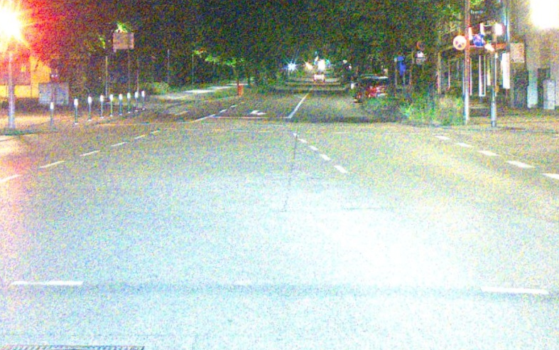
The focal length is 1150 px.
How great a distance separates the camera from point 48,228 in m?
11.5

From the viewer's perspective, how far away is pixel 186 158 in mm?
21619

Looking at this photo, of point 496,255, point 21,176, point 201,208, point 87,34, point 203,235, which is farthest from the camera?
point 87,34

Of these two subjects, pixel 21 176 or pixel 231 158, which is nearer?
pixel 21 176

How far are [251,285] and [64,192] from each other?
704 cm

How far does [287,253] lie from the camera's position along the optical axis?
9883mm

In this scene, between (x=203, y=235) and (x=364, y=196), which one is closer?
(x=203, y=235)

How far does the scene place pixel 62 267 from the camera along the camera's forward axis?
30.3 feet

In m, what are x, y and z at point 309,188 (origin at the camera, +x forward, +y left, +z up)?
(15.90, -0.41, -0.17)

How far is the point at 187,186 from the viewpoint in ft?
51.8

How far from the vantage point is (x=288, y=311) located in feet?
24.8

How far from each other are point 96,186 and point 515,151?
11.3 metres

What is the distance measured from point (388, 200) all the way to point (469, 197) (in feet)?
3.92

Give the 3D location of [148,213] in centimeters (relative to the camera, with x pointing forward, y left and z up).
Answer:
(1283, 145, -40)

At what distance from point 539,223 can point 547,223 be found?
0.09 metres

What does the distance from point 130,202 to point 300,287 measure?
19.1 feet

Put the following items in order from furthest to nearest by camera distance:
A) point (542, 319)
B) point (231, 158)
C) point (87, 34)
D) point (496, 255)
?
1. point (87, 34)
2. point (231, 158)
3. point (496, 255)
4. point (542, 319)

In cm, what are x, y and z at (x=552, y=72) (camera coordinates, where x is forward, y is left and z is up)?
(4836, -1163, 412)

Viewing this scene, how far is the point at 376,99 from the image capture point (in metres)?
57.4

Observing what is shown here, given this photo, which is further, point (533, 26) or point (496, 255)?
point (533, 26)

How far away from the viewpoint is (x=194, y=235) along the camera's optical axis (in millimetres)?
11023

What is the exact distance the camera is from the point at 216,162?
67.6ft

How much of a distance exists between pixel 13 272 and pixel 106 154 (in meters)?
13.3
